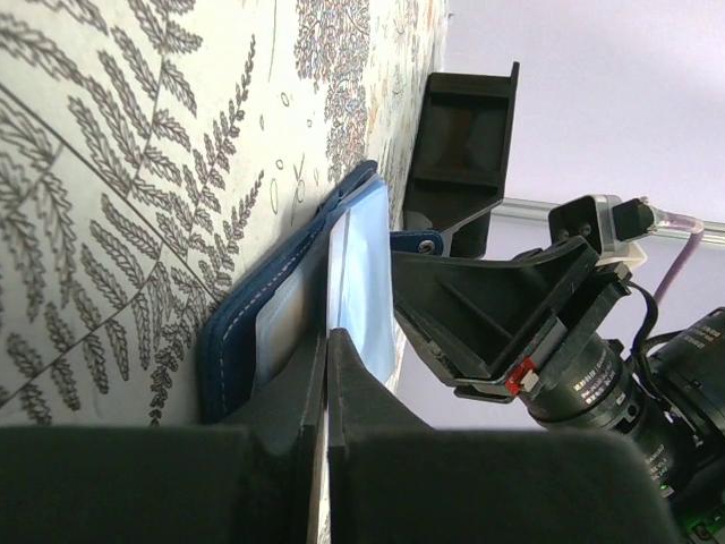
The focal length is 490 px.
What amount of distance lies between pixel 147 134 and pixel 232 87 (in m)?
0.03

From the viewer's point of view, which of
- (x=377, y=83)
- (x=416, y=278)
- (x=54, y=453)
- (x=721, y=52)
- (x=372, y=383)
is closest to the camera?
(x=54, y=453)

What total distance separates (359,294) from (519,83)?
593mm

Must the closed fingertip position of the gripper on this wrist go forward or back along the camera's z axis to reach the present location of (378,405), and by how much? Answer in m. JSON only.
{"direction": "back", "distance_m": 0.062}

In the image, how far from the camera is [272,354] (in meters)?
0.12

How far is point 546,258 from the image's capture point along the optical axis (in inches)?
10.51

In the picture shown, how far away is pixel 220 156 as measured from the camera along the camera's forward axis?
0.298 feet

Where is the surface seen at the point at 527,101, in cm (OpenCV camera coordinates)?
(22.8, -23.6, 68.8)

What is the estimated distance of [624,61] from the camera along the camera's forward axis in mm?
605

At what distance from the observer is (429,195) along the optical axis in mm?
411

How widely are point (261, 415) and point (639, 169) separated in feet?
2.70

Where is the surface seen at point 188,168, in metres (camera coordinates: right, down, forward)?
(-0.029, -0.018, 0.081)

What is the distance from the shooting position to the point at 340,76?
6.42 inches

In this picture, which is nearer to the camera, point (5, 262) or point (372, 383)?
point (5, 262)

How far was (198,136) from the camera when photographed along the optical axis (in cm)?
8.3

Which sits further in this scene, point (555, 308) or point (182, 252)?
point (555, 308)

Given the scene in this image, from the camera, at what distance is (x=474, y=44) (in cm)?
62.6

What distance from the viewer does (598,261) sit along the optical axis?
0.29 metres

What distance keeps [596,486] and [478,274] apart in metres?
0.23

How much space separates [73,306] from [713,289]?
3.117 ft

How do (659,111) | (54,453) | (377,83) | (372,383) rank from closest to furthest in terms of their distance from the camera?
(54,453) → (372,383) → (377,83) → (659,111)

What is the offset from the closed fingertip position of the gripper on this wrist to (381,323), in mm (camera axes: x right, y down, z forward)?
(18, 1, 54)

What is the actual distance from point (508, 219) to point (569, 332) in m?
0.67

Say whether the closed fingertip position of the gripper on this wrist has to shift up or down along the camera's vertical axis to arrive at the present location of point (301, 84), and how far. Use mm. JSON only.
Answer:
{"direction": "up", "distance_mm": 70}

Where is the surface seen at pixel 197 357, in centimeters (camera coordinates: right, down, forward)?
(-3.3, 1.7, 9.5)

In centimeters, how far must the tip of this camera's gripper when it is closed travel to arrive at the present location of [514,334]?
13.2

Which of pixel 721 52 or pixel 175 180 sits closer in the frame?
pixel 175 180
